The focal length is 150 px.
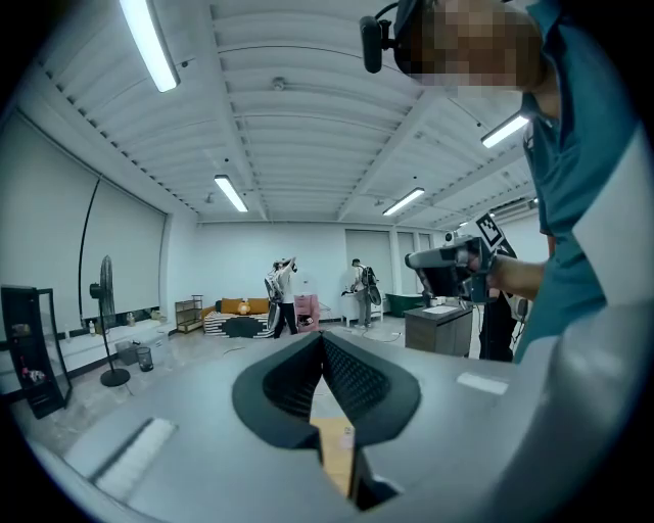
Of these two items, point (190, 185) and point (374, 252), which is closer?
point (190, 185)

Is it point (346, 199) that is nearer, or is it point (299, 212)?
point (346, 199)

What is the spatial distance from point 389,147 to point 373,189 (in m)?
1.33

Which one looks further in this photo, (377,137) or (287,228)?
(287,228)

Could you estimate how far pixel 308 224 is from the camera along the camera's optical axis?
412.7 centimetres

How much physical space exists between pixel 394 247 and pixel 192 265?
5854mm

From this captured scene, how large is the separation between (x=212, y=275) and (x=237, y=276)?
699 mm

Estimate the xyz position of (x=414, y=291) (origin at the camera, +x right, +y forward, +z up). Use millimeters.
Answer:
(3053, 4821, -1084)

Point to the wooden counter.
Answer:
(332, 461)

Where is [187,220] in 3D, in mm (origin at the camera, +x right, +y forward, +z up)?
(-3356, 2944, 978)

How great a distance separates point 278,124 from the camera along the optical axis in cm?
135.4

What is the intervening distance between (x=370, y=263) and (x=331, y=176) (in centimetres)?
285.2

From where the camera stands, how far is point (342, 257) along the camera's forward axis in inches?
165.75

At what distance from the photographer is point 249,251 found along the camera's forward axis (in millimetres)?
3710

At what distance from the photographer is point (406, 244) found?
16.428 feet

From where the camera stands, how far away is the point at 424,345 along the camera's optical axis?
1.37 metres

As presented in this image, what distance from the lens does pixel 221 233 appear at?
11.795ft

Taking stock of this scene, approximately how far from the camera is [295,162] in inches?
81.35
